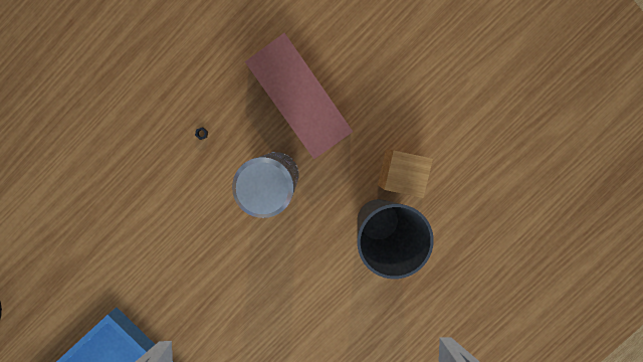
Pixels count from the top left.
Tell me the distance from the viewpoint to the cube at (405,173). I need it in mm. Leave out the unit.

415

Range to the nut at (205,133)? I need it in mm. Leave out the unit.

443

Now determine: the cup at (393,238) or the can at (265,184), which is farther from the camera?

cup

I want to know how far the can at (265,184) is from the nut at (205,133). I need it in mm. Leave out the unit.

160

Need depth of the block at (298,96) from the camera. I need it in mm. Leave out the unit.

420

